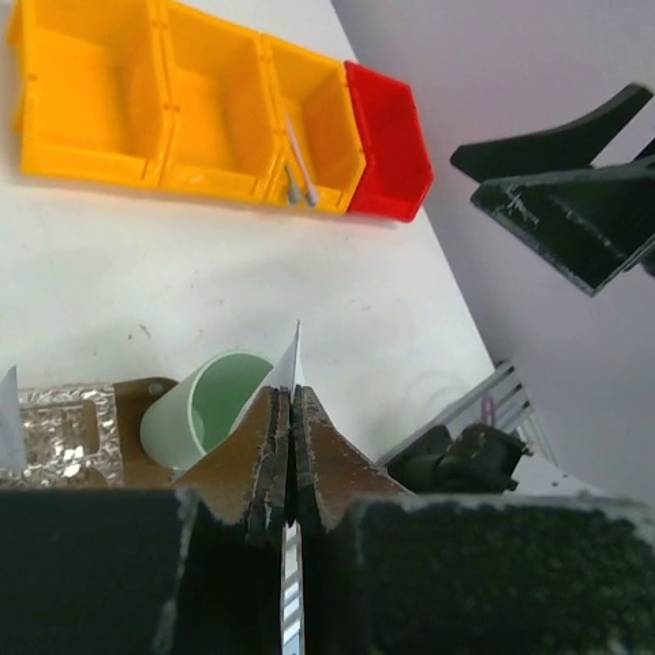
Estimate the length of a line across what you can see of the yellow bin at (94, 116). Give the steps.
Real span: about 12.4 cm
Opposite edges: (22, 93), (168, 93)
Apparent span = 168 - 22 = 146 px
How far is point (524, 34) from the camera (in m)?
0.672
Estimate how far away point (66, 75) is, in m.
0.510
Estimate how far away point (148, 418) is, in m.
0.426
